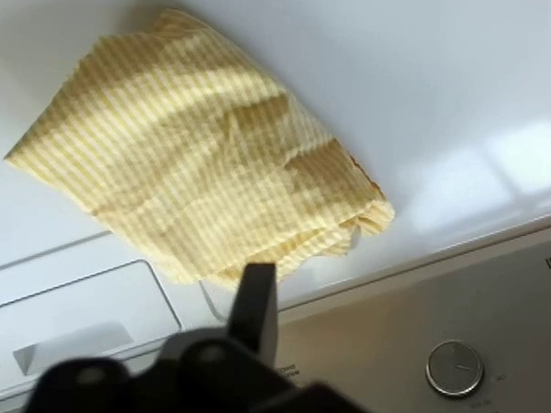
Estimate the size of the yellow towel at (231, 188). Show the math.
Actual size ≈ 23.4 cm
Endpoints: (76, 69), (316, 254)
Size in pixels = √((316 − 76)² + (254 − 69)²) = 303 px
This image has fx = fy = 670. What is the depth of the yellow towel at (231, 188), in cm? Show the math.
Depth = focal length × actual size ÷ size in pixels = 670 × 23.4 ÷ 303 = 51.7 cm
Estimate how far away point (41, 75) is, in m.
0.561
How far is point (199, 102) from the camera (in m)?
0.529
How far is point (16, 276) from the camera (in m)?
0.646
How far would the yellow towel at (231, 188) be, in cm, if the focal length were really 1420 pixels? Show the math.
Depth = focal length × actual size ÷ size in pixels = 1420 × 23.4 ÷ 303 = 109.7 cm
